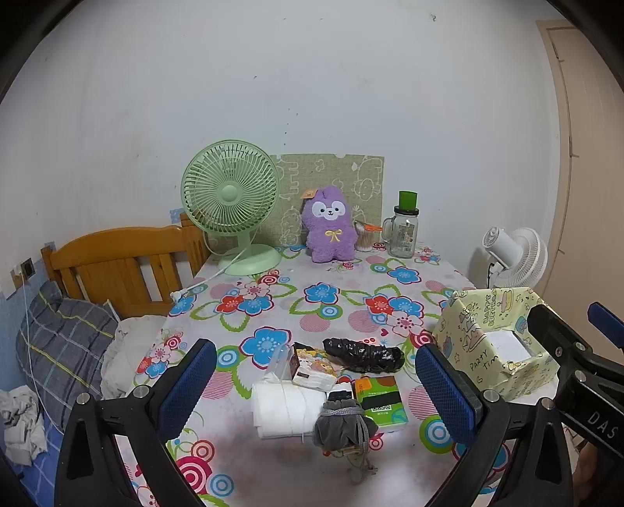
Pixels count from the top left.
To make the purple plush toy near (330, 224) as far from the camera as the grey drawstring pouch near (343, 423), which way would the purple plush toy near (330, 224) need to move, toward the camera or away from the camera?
toward the camera
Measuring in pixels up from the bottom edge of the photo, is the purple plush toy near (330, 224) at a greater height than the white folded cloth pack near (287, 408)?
yes
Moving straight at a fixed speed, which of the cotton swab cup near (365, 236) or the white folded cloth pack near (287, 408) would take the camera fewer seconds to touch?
the white folded cloth pack
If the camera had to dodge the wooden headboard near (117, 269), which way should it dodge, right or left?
right
